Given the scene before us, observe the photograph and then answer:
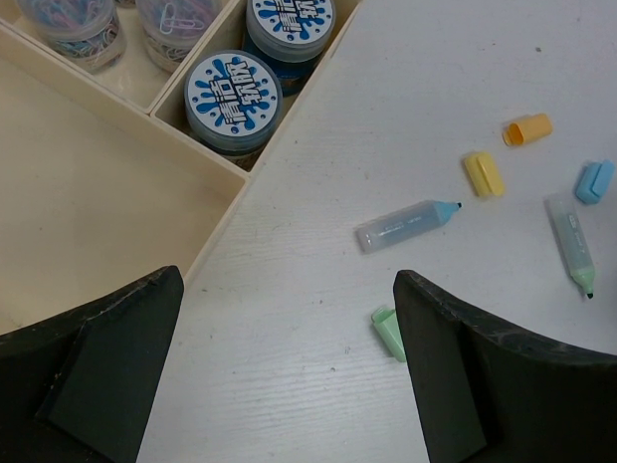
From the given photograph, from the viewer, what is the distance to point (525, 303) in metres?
0.37

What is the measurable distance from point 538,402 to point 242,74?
0.25 metres

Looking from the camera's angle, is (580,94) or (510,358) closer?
(510,358)

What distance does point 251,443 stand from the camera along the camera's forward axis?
0.968 feet

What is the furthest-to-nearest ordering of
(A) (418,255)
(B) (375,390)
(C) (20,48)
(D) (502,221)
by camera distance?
1. (D) (502,221)
2. (A) (418,255)
3. (B) (375,390)
4. (C) (20,48)

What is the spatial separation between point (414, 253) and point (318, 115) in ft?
0.49

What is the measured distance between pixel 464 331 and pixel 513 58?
42.1 centimetres

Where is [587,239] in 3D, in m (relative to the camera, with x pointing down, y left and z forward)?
(0.008, -0.284, 0.399)

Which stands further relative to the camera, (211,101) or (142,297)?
(211,101)

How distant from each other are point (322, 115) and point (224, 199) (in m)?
0.12

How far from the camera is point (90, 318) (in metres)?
0.09

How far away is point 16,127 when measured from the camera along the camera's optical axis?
283 mm

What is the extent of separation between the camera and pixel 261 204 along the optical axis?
1.062 ft

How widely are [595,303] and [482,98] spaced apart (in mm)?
233

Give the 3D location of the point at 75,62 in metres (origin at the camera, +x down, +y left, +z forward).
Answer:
(-0.124, 0.171, 0.281)

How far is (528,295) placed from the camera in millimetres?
373

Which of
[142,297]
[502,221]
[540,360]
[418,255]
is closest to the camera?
[540,360]

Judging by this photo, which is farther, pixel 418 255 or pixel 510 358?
pixel 418 255

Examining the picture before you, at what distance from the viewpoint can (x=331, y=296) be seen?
32.7 cm

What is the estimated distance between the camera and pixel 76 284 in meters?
0.28

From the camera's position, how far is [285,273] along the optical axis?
1.050 ft

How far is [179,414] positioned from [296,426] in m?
0.09

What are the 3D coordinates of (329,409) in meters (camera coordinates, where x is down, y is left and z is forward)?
(0.143, -0.017, 0.313)
